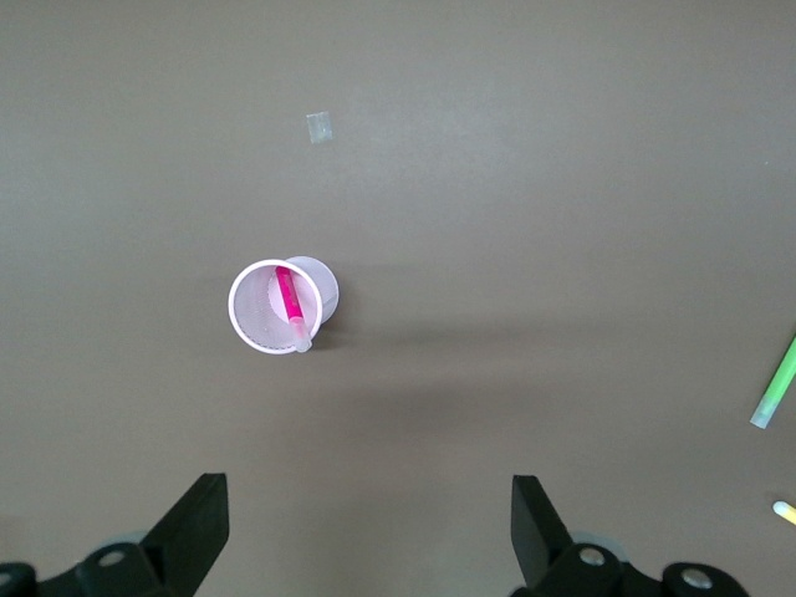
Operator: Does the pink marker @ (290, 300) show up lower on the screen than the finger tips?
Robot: no
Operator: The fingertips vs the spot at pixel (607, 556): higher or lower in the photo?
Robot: higher
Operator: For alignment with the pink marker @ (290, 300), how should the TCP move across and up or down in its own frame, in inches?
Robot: left 4.0 inches and up 1.5 inches
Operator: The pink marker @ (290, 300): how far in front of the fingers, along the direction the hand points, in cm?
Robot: about 32.5 centimeters
